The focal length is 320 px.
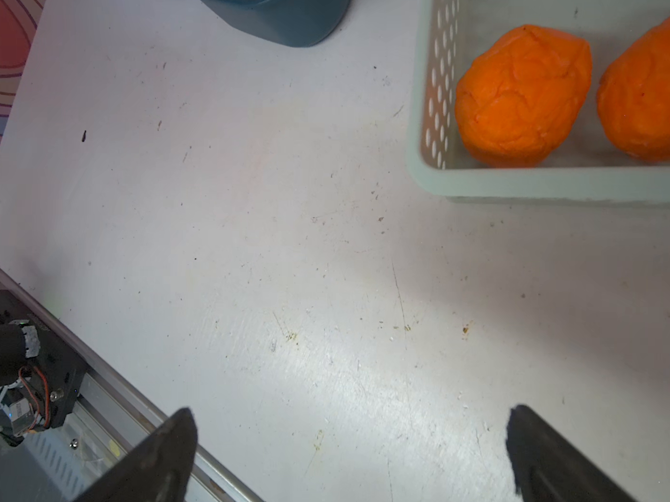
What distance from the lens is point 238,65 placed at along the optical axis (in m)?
0.314

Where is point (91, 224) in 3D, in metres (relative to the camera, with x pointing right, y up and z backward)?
(-0.275, 0.029, -0.385)

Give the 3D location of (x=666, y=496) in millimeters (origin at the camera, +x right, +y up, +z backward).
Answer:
(172, -118, -160)

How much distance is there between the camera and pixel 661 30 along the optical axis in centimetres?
13.8

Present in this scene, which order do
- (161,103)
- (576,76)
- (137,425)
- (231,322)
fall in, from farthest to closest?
(161,103) > (137,425) > (231,322) > (576,76)

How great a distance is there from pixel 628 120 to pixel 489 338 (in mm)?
131

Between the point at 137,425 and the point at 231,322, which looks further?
the point at 137,425

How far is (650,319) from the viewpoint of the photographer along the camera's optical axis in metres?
0.168

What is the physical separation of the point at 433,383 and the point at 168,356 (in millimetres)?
242

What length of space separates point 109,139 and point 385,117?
329mm

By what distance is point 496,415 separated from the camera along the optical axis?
196 mm

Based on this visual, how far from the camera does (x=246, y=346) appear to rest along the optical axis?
0.280 m

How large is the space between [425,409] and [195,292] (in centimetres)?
22.0

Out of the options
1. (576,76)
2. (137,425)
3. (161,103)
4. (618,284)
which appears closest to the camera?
(576,76)

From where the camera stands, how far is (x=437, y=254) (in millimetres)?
220

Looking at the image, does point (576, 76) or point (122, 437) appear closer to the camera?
point (576, 76)

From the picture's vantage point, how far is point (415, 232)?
0.228m

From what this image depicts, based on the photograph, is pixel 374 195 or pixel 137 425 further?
pixel 137 425

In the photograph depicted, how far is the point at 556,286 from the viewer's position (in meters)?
0.188

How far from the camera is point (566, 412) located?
0.181 m

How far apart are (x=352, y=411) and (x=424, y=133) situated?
0.183 meters

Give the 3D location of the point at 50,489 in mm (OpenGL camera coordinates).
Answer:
(-293, -230, -360)

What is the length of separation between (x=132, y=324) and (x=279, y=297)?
0.574 feet
